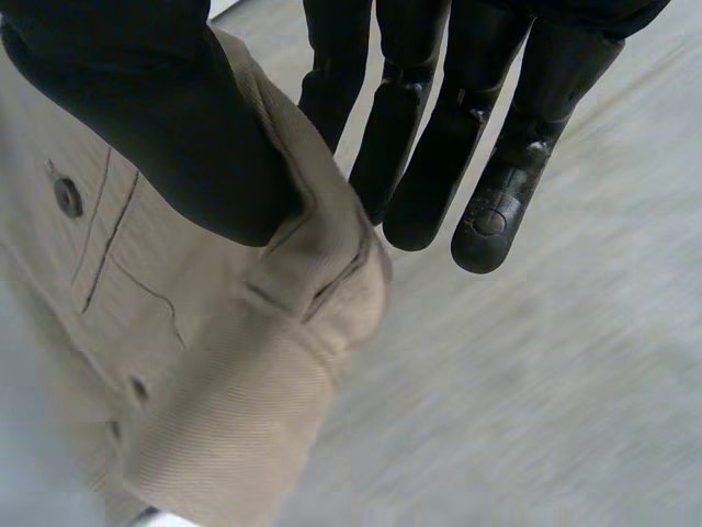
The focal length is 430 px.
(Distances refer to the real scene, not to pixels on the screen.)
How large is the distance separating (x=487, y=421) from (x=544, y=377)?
0.293ft

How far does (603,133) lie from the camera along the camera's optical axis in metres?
0.608

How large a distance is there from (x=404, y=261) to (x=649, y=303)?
0.312m

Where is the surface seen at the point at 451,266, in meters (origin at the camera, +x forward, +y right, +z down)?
(0.591, 0.142, 0.009)

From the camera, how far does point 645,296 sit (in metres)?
0.539

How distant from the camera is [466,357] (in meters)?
0.554

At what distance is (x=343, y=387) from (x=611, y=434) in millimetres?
325

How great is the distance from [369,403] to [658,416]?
1.118 feet

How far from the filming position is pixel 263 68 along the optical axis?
0.742 m

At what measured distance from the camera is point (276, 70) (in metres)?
0.737

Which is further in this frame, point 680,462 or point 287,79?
point 287,79

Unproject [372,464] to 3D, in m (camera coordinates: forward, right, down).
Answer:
(0.537, 0.032, 0.256)

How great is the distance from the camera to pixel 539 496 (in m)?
0.497

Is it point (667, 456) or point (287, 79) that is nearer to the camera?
point (667, 456)

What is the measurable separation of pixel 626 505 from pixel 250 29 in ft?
2.936

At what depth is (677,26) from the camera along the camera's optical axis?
633mm

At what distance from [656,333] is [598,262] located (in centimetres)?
10.6

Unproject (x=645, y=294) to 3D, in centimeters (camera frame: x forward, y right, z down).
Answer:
(54.0, 37.6, 4.4)

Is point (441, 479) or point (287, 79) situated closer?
point (441, 479)

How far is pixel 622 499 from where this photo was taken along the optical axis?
19.03 inches

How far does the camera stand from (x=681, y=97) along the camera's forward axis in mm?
604
